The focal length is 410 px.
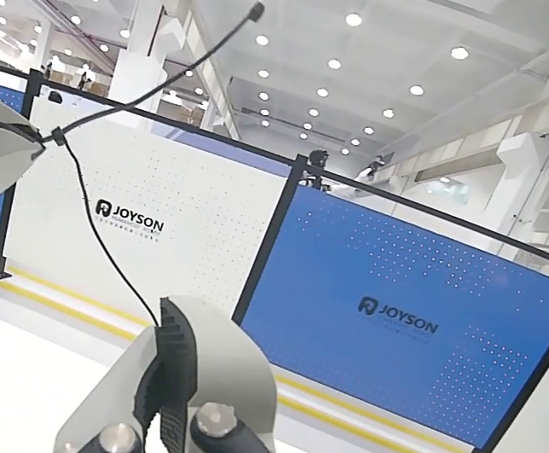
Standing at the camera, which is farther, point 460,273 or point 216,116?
point 216,116

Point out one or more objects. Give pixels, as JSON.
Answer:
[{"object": "zip tie", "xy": [98, 235]}, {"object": "small dark block", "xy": [53, 133]}]

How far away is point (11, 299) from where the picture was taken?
1.90 metres

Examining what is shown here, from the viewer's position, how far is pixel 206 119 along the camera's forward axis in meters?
7.06

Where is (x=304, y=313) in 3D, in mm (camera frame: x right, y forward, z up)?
(153, 2179, -467)

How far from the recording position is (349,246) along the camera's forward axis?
2146 mm

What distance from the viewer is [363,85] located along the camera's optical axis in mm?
6847

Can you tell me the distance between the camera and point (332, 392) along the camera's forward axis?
87.95 inches

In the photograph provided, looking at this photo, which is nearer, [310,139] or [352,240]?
[352,240]

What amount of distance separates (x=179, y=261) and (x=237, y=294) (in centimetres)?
35.6

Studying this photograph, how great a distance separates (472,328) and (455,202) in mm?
4640

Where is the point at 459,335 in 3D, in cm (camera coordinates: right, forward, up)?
(89.1, 217.2, -55.0)

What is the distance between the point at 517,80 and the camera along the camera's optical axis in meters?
5.57

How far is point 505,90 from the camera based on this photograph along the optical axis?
5751 mm

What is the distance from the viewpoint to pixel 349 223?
2.14 meters

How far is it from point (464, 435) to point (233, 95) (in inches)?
256.96

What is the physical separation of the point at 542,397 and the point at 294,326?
1258 millimetres

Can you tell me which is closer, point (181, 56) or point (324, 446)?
point (324, 446)
